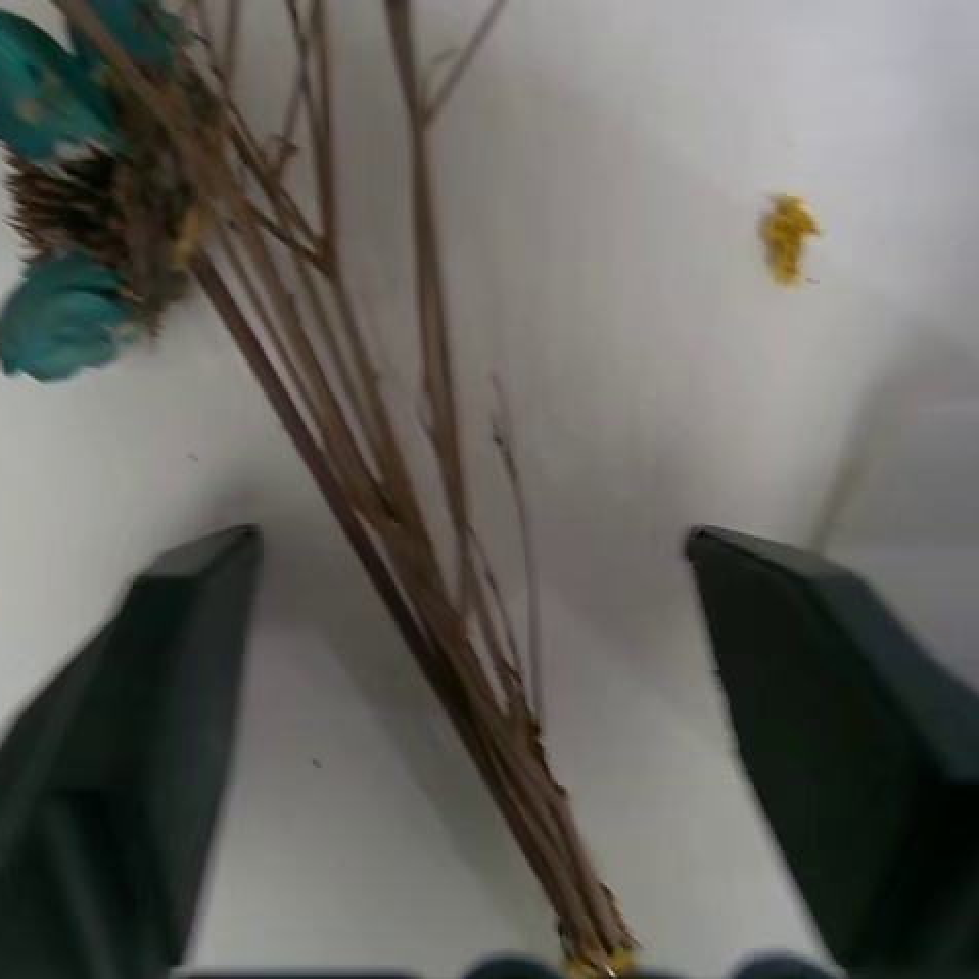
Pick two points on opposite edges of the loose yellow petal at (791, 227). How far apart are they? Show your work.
Real size ~ 1.3 cm
Endpoints: (772, 273), (802, 203)
Size in pixels = sqrt((802 - 772)**2 + (273 - 203)**2) = 76 px
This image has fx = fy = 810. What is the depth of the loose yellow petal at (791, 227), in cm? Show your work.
Distance = focal length * real size / size in pixels = 810 * 1.3 / 76 = 13.9 cm
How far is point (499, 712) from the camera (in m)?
0.113
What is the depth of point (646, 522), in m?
0.124
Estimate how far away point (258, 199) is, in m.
0.114
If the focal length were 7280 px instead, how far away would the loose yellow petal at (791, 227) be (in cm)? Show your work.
Distance = focal length * real size / size in pixels = 7280 * 1.3 / 76 = 124.5 cm
